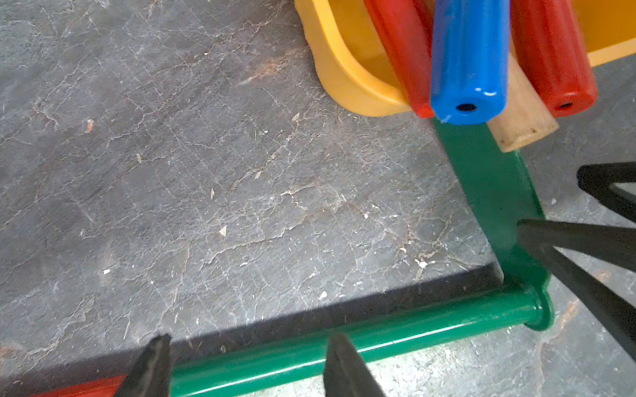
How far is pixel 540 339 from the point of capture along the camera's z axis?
0.945 feet

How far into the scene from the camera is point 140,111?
223 millimetres

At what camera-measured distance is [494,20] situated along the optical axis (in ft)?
0.49

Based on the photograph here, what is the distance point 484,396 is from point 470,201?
0.12 m

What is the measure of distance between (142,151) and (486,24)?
0.647ft

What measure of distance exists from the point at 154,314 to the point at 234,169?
0.10m

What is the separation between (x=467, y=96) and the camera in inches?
5.68

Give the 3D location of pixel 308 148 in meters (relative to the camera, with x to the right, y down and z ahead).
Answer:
(-0.008, -0.034, 0.255)

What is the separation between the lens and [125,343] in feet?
0.69

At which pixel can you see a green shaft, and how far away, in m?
[395, 335], 0.235 m

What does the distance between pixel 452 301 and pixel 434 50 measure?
156 mm

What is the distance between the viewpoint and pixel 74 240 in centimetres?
20.6

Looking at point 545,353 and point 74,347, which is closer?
point 74,347

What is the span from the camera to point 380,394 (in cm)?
8.2

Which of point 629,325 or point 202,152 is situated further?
point 202,152

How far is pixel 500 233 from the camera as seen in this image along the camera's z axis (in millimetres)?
267

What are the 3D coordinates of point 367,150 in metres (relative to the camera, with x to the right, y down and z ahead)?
(0.032, -0.033, 0.267)
